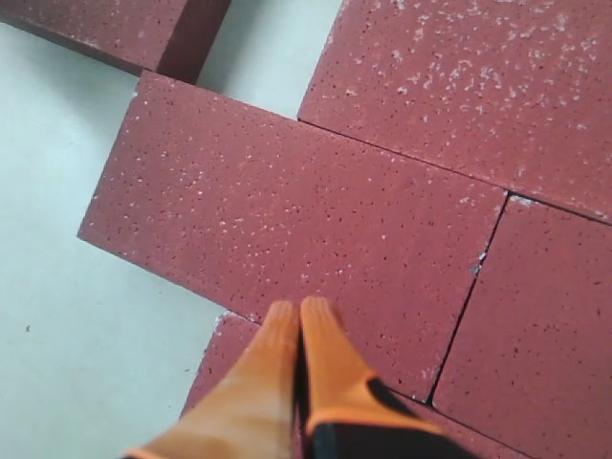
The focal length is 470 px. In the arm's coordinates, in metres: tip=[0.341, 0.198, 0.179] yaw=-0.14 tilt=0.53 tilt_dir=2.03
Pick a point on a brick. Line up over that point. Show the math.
Brick: at (526, 380)
Where the gripper would land: (381, 287)
Error right in the picture ≈ 0.072 m
Error up in the picture ≈ -0.042 m
Picture right, in the arm's axes = (cos(yaw), sin(yaw)) = (cos(-0.14), sin(-0.14)) = (0.990, -0.140)
Picture up, in the arm's axes = (-sin(yaw), cos(yaw)) = (0.140, 0.990)
Move = error right · picture right + error up · picture up = 0.072 · (0.990, -0.140) + (-0.042) · (0.140, 0.990) = (0.065, -0.052) m
Goal = tip + move = (0.341, 0.198) + (0.065, -0.052) = (0.406, 0.146) m
Distance to move = √(0.065² + (-0.052)²) = 0.083 m
Already lined up (within 0.02 m)? 0.083 ≥ 0.02, so no
